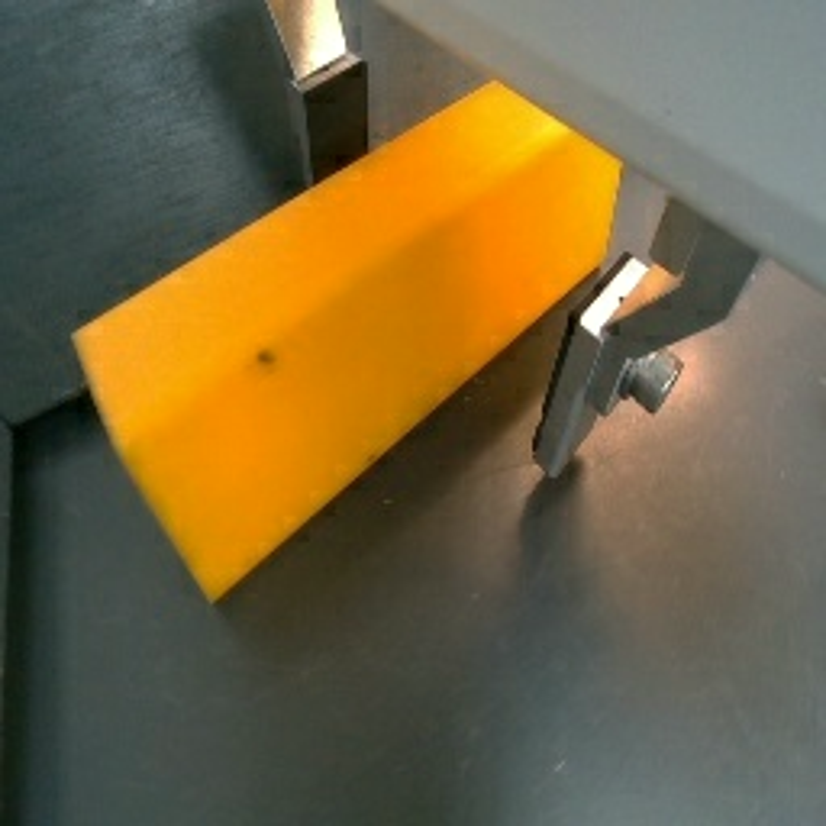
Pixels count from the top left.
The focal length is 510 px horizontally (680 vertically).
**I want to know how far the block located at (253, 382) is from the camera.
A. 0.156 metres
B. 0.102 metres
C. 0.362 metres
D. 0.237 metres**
B. 0.102 metres

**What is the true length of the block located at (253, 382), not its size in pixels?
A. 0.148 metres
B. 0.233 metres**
A. 0.148 metres

